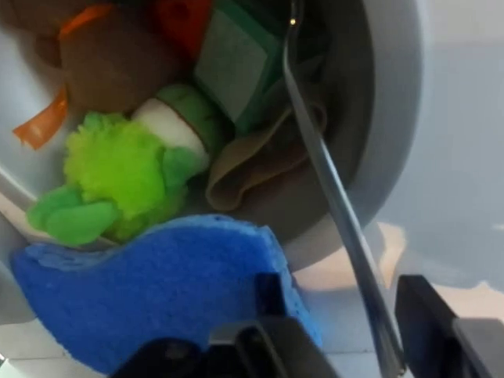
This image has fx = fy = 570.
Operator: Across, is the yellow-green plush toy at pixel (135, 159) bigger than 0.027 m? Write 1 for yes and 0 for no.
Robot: 1
